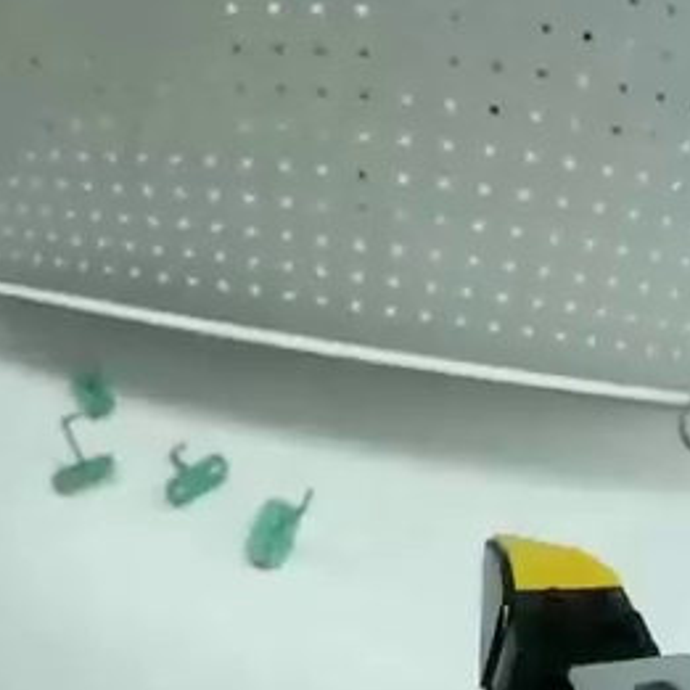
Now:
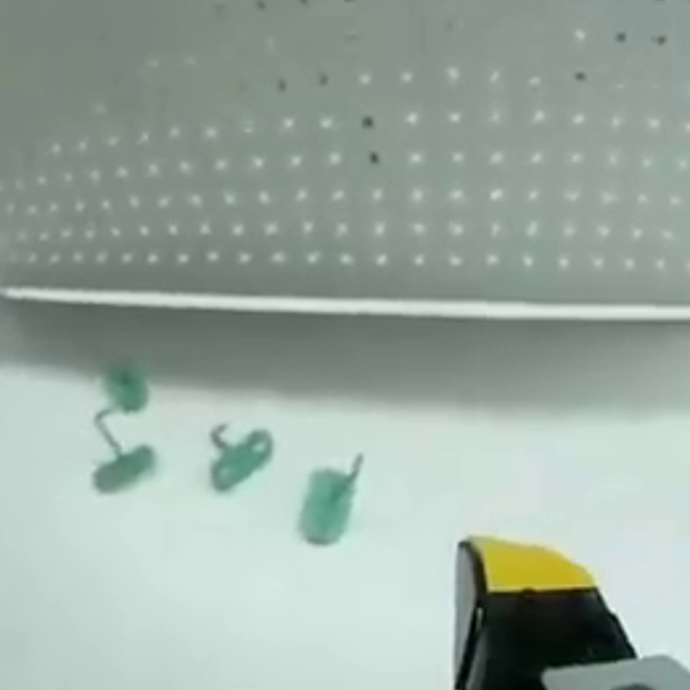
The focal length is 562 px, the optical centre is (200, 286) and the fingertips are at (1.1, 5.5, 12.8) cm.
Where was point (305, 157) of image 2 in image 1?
[296, 199]
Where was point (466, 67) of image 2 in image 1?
[463, 136]
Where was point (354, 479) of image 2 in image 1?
[302, 512]
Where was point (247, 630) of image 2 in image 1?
[189, 643]
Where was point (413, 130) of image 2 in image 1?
[403, 189]
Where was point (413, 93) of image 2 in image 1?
[408, 154]
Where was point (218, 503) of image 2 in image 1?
[171, 519]
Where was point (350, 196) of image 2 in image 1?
[333, 243]
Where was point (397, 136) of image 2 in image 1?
[387, 192]
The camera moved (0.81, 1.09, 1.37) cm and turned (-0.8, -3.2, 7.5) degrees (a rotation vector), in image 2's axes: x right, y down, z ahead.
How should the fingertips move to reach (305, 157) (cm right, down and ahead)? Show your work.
In image 1: (296, 199)
Lens distortion: too large to triangulate
Depth by eye ≈ 34.5 cm
Right of the camera ≈ 6.6 cm
Down from the camera ≈ -8.2 cm
From the fingertips = (right, down, depth) − fingertips = (6.6, -8.2, 34.5) − (1.1, 5.5, 12.8) = (5.5, -13.7, 21.7) cm
Between the fingers? no
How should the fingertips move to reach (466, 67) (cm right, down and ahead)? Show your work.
In image 1: (463, 136)
Lens distortion: too large to triangulate
Depth by eye ≈ 26.9 cm
Right of the camera ≈ 14.7 cm
Down from the camera ≈ -12.2 cm
From the fingertips = (right, down, depth) − fingertips = (14.7, -12.2, 26.9) − (1.1, 5.5, 12.8) = (13.6, -17.7, 14.1) cm
Between the fingers? no
